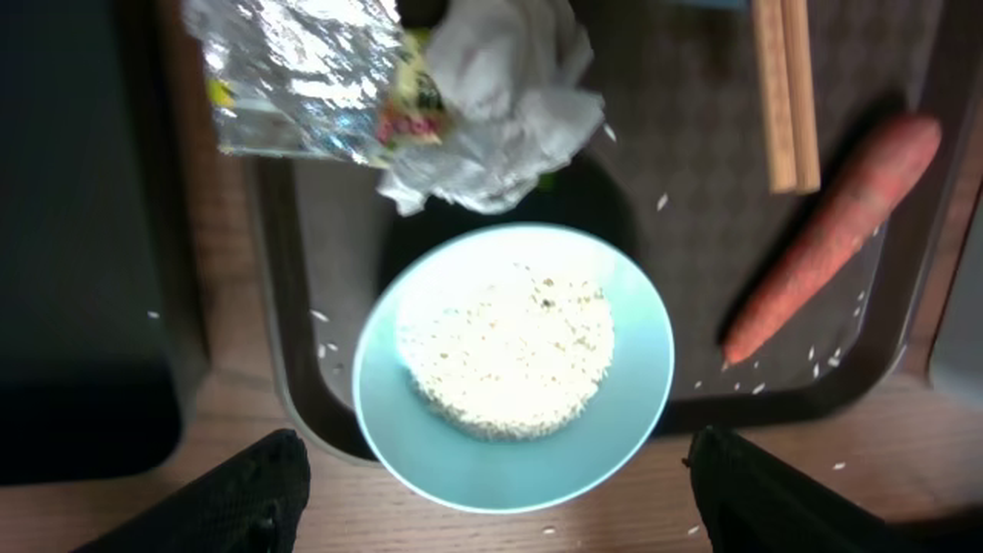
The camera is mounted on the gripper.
**Question:** Which way should a virtual pan shift the view, left or right, so that the carrot near (831,231) drifts toward the edge?
A. left B. right
**Answer:** A. left

**Question:** Turning the camera which way, left or right, would succeed in moving the silver foil wrapper near (300,77) toward the centre of the frame?
A. right B. left
**Answer:** B. left

**Question:** From the camera's view, which of left or right makes the statement 'the carrot near (831,231) lies to the ___ of the white tissue near (499,100)' true?
A. left B. right
**Answer:** B. right

**Question:** From the camera's view, would pushing the white tissue near (499,100) on its right side make it slide toward the silver foil wrapper near (300,77)?
A. yes B. no
**Answer:** A. yes

